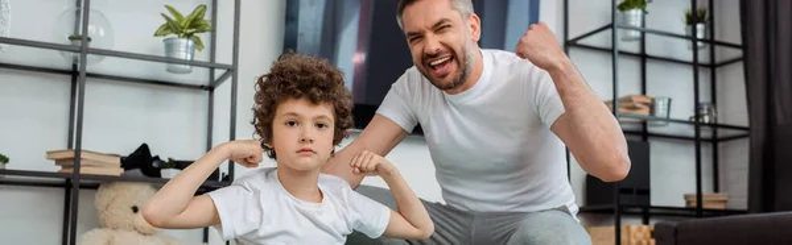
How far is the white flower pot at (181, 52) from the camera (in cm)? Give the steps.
Endpoints: (180, 37), (180, 74)
Real span: about 12.3 cm
Apparent span = 74 - 37 = 37 px
Focal length: about 890 px
Distance = focal length * real span / apparent span = 890 * 12.3 / 37 = 295.9 cm
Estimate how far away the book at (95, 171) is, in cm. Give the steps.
Endpoints: (60, 169), (123, 172)
Real span: about 19.8 cm
Apparent span = sqrt((123 - 60)^2 + (172 - 169)^2) = 63 px
Distance = focal length * real span / apparent span = 890 * 19.8 / 63 = 279.7 cm
